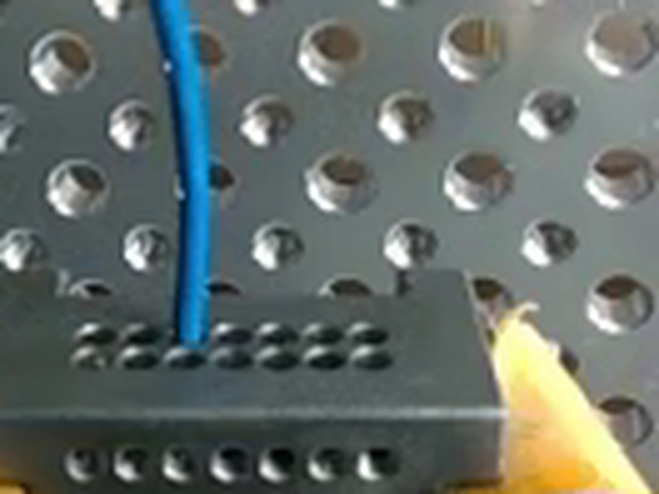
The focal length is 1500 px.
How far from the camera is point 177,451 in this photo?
116 mm

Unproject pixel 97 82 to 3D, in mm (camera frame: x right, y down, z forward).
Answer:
(-34, -24, 219)

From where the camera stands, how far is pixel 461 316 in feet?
0.410

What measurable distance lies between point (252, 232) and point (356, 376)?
111 millimetres

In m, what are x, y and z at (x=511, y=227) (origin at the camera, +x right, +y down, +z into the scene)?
(0.027, -0.003, 0.224)

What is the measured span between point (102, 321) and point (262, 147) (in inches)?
3.92

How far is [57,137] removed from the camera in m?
0.223

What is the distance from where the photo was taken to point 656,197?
0.220 m

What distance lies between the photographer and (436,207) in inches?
8.79

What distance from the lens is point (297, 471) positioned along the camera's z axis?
0.116 metres

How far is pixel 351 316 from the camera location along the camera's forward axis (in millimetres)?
125

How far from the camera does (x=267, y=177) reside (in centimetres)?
22.3

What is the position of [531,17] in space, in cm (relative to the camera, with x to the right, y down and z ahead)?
(2.8, -3.2, 21.1)

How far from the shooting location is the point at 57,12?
0.215m
